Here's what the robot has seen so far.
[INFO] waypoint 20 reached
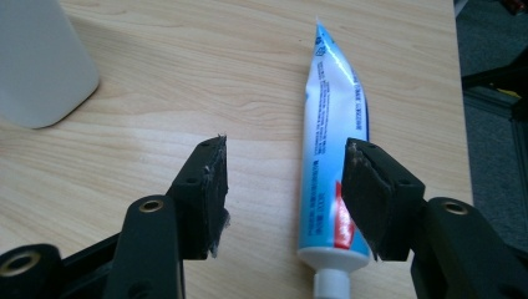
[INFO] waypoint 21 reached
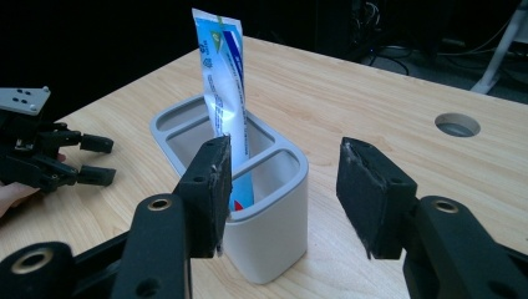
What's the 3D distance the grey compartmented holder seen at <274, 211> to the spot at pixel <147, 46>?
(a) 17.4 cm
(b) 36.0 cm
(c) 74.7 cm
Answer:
(c) 74.7 cm
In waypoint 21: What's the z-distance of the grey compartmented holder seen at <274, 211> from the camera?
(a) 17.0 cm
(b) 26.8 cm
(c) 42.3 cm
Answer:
(a) 17.0 cm
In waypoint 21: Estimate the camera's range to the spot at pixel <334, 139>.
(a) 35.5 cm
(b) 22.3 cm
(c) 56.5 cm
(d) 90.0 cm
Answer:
(a) 35.5 cm
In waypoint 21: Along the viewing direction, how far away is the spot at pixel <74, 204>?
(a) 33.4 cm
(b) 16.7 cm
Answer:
(a) 33.4 cm
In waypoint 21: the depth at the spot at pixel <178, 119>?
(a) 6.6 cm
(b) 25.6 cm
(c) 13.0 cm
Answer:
(b) 25.6 cm
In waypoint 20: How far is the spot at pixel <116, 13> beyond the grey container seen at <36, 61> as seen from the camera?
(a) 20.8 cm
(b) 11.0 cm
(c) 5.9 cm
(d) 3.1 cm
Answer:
(b) 11.0 cm
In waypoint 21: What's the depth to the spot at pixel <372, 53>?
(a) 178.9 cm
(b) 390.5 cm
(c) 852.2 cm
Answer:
(a) 178.9 cm
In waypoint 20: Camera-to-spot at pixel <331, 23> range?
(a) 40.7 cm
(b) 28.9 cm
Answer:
(b) 28.9 cm
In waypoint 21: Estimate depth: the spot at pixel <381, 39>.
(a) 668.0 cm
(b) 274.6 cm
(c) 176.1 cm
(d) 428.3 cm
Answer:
(c) 176.1 cm
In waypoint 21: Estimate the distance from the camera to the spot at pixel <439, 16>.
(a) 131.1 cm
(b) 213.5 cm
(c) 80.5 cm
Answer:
(a) 131.1 cm
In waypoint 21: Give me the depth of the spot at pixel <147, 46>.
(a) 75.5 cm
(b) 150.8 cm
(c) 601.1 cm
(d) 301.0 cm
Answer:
(a) 75.5 cm
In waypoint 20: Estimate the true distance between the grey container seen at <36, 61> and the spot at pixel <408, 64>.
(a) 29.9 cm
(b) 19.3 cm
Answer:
(a) 29.9 cm
